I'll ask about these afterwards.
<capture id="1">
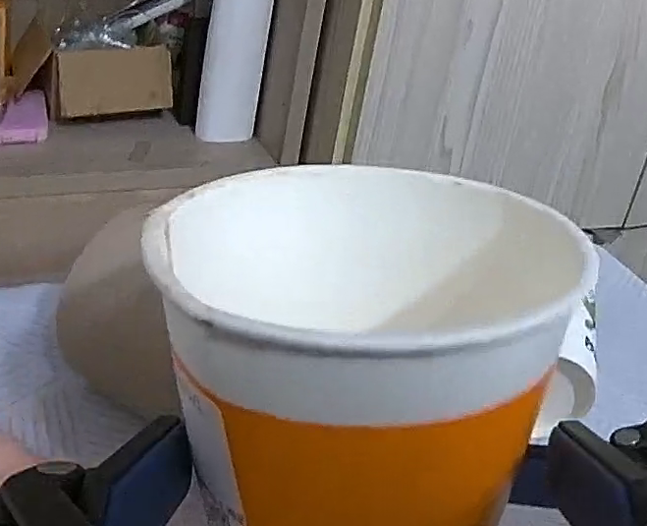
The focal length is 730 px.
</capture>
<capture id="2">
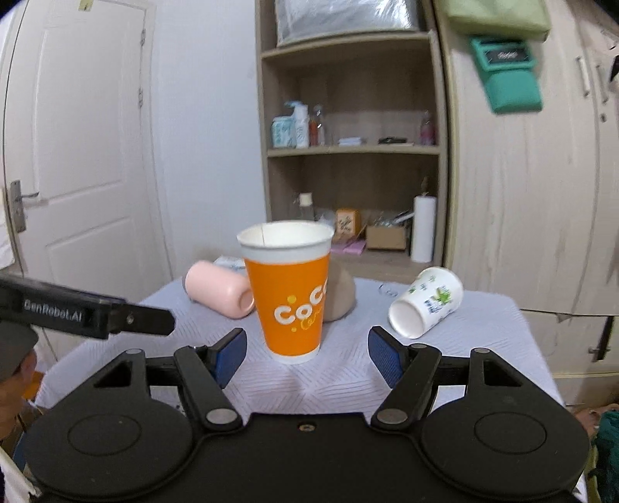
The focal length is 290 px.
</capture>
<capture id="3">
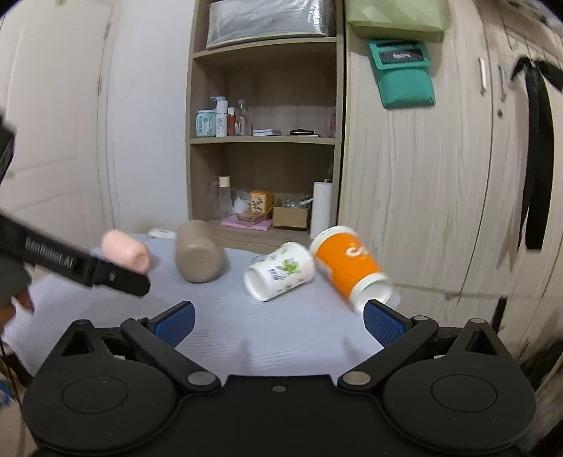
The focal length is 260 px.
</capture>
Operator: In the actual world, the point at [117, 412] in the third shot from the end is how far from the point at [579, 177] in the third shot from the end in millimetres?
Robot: 606 millimeters
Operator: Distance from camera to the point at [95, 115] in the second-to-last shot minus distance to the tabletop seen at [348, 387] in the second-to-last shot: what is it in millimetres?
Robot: 622 millimeters
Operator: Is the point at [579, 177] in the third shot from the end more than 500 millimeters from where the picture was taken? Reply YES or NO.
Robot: YES
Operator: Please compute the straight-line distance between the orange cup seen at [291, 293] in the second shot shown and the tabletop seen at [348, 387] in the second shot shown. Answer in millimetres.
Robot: 104 millimeters
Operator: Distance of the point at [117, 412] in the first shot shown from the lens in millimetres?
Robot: 275 millimeters
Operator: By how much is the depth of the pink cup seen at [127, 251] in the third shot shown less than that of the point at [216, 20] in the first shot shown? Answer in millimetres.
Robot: 269 millimeters
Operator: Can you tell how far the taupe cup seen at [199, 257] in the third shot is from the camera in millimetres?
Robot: 367 millimeters
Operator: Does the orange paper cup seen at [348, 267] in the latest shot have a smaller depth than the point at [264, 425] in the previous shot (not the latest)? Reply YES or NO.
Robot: NO
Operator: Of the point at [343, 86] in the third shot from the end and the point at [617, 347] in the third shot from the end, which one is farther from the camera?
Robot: the point at [343, 86] in the third shot from the end
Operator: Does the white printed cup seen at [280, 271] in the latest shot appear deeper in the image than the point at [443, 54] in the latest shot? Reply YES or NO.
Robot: NO
